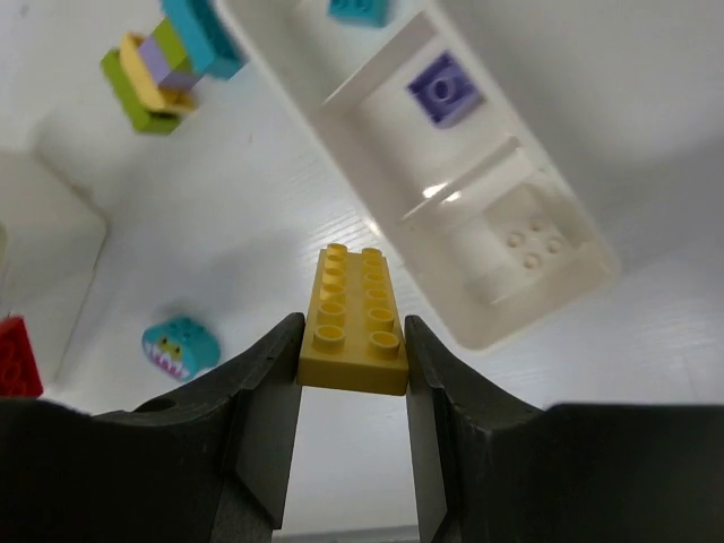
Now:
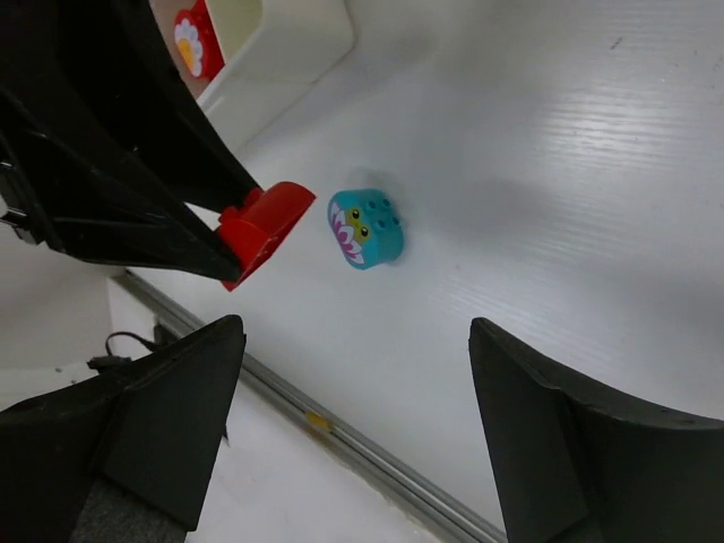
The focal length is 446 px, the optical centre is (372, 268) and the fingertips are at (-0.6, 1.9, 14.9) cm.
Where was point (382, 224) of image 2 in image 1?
[187, 335]
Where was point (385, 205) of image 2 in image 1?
[186, 322]
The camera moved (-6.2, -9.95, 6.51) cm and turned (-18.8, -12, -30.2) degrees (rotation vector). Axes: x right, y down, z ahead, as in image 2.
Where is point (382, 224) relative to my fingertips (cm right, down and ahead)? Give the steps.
Same point in image 1: (187, 335)
Lens distortion: small
Corrected for the turn = (187, 335) rotated by (18.8, 12, 30.2) degrees = (311, 117)
Shift in y = 117 - 224 = -107 px
Pixels from centre = 117 - 268 = -151 px
Depth = (focal length * move down - pixels from centre * move ahead) / shift = (446 * (-9.95) - (-151) * 6.51) / (-107) = (-4437.7 - (-983.01)) / (-107) = -3454.69 / (-107) = 32.3 cm
Right of the camera = (x - centre x) * depth / focal length = (382 - 372) * 32.3 / 446 = 0.7 cm
Down from the camera = (y - centre y) * depth / focal length = (224 - 268) * 32.3 / 446 = -3.2 cm
From the fingertips = (right, down, depth) - fingertips = (0.7, -3.2, 32.3) - (-0.6, 1.9, 14.9) = (1.3, -5.1, 17.4) cm
Between the fingers? no
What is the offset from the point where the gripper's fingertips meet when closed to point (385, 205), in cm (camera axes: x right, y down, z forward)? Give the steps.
Same point in image 1: (186, 322)
Lens distortion: small
Corrected for the turn = (186, 322) rotated by (18.8, 12, 30.2) degrees = (315, 105)
Shift in y = 105 - 205 = -100 px
Pixels from centre = 105 - 268 = -163 px
Depth = (focal length * move down - pixels from centre * move ahead) / shift = (446 * (-9.95) - (-163) * 6.51) / (-100) = (-4437.7 - (-1061.13)) / (-100) = -3376.57 / (-100) = 33.8 cm
Right of the camera = (x - centre x) * depth / focal length = (385 - 372) * 33.8 / 446 = 1.0 cm
Down from the camera = (y - centre y) * depth / focal length = (205 - 268) * 33.8 / 446 = -4.8 cm
From the fingertips = (right, down, depth) - fingertips = (1.0, -4.8, 33.8) - (-0.6, 1.9, 14.9) = (1.6, -6.7, 18.9) cm
Between the fingers? no
